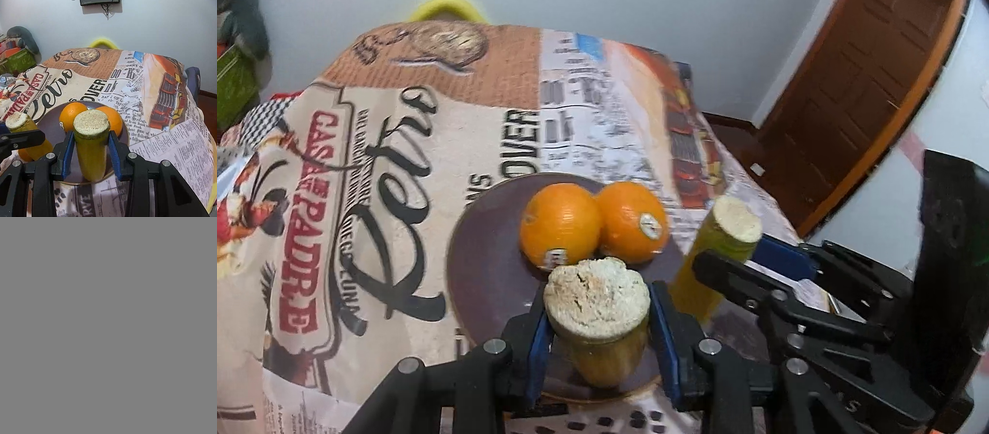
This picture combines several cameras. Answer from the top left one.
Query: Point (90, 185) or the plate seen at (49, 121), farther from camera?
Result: plate seen at (49, 121)
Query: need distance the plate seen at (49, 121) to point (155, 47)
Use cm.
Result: 123.6
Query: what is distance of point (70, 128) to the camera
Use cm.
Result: 19.6
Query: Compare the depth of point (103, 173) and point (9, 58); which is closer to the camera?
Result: point (103, 173)
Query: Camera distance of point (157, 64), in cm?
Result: 40.3
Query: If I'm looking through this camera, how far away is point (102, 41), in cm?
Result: 107.2
